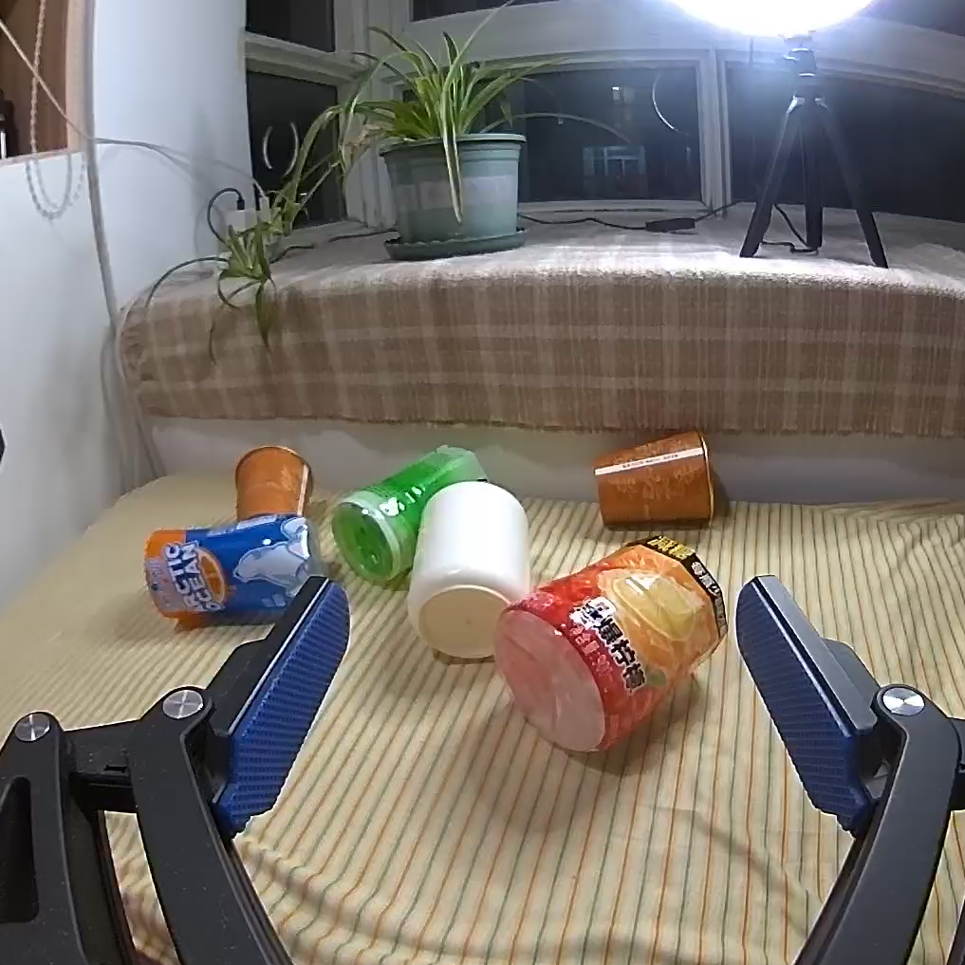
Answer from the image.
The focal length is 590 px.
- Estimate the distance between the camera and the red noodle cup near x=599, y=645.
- Roughly 22.7 centimeters
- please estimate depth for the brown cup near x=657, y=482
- Roughly 41.0 centimeters
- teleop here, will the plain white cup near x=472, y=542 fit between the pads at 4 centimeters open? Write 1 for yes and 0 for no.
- 0
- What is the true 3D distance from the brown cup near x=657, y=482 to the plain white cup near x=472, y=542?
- Roughly 15.2 centimeters
